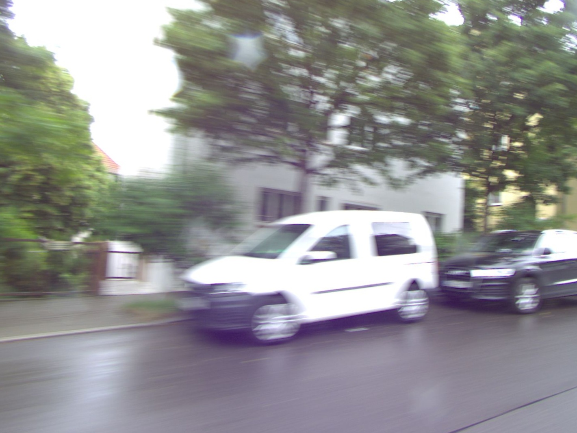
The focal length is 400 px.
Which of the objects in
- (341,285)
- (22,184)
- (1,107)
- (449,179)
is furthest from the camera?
(22,184)

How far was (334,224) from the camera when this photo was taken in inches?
240

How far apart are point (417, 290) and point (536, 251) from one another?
320 cm

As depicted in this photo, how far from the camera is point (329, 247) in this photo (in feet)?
19.1

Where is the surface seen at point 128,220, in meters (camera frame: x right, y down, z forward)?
(-2.56, 0.06, 6.30)

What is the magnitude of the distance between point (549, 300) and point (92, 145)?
26.0 metres

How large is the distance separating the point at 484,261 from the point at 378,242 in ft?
8.97

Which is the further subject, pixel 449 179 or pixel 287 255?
pixel 449 179

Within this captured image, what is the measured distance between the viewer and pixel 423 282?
6963 mm

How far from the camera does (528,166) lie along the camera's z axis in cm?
1209

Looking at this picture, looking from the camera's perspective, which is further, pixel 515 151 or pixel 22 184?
pixel 22 184

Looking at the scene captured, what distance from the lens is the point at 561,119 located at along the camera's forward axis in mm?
13534

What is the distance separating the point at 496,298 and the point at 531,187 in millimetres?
6553

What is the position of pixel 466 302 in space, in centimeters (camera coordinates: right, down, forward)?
(365, 169, 830)

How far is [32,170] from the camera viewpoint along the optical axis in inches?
816

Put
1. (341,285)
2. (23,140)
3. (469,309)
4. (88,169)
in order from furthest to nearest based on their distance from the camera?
1. (88,169)
2. (23,140)
3. (469,309)
4. (341,285)

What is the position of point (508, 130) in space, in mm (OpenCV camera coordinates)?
(7035, -2633, 13110)

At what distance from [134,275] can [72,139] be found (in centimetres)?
471

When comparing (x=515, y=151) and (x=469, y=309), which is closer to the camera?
(x=469, y=309)

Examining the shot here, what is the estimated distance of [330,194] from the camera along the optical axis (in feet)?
45.0

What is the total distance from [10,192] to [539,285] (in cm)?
2406

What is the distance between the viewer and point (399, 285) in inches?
262

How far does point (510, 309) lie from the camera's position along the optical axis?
307 inches
